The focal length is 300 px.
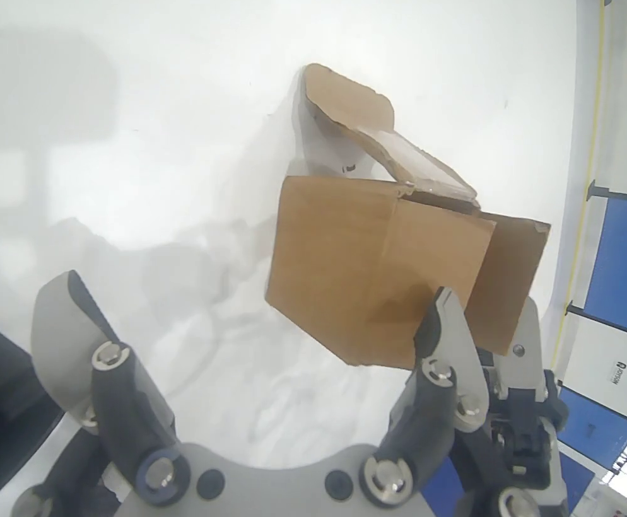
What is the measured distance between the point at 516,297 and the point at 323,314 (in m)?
0.10

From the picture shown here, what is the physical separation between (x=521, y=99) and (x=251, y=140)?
1.022ft

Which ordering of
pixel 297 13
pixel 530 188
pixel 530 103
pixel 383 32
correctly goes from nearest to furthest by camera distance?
pixel 297 13 < pixel 383 32 < pixel 530 103 < pixel 530 188

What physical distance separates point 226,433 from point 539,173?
46.9 cm

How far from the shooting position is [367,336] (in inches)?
5.67

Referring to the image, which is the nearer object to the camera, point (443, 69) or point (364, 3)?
point (364, 3)

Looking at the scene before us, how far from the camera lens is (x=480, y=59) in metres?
0.27

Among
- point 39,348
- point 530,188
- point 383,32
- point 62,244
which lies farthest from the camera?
point 530,188

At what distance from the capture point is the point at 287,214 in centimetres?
18.1

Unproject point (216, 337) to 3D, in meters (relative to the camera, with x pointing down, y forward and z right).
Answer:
(0.050, 0.185, -0.061)

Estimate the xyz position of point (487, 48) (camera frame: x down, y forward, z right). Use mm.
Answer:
(-177, 270, 147)

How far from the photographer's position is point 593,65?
7.169ft

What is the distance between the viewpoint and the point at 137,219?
140 millimetres

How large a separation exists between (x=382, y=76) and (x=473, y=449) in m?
0.21

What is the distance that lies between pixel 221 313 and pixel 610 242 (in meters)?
3.87

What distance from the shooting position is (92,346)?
7.3 centimetres

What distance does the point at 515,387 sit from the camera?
0.16 m

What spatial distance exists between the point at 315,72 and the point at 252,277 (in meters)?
0.12

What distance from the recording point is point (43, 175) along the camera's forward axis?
11.2 cm

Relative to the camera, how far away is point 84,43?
0.362 ft

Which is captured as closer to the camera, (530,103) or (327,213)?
(327,213)

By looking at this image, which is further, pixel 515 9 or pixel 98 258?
pixel 515 9

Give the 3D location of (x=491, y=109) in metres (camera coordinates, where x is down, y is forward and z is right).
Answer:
(-0.138, 0.299, 0.165)
